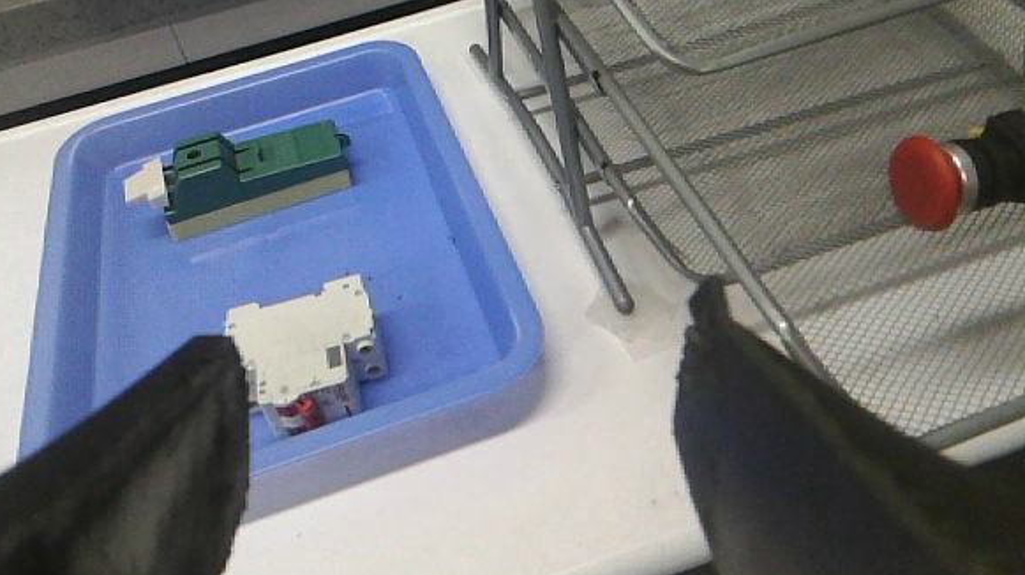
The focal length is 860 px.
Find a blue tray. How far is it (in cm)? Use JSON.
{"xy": [129, 293], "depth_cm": 52.4}
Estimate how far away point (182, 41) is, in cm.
68.2
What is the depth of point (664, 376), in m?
0.430
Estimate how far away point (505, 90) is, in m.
0.591
